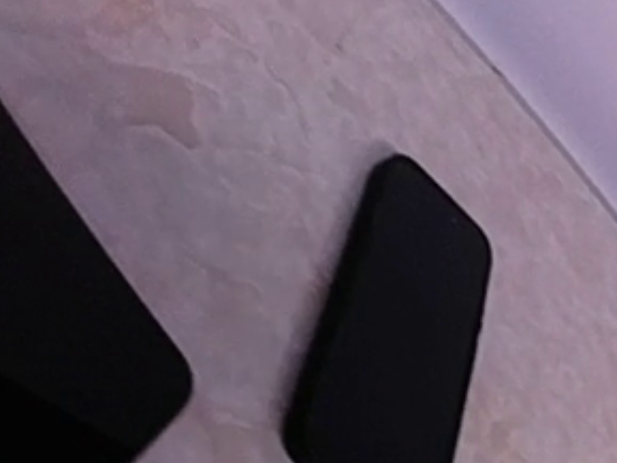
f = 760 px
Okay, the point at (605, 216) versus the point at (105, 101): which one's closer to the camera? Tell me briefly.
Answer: Going with the point at (105, 101).
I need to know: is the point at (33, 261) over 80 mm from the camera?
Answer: Yes.
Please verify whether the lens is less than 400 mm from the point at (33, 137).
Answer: Yes.
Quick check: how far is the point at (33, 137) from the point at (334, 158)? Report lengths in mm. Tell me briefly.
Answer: That's roughly 133 mm.
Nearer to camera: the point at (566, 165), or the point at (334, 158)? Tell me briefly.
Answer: Looks like the point at (334, 158).
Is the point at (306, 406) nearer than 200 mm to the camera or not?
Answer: No.
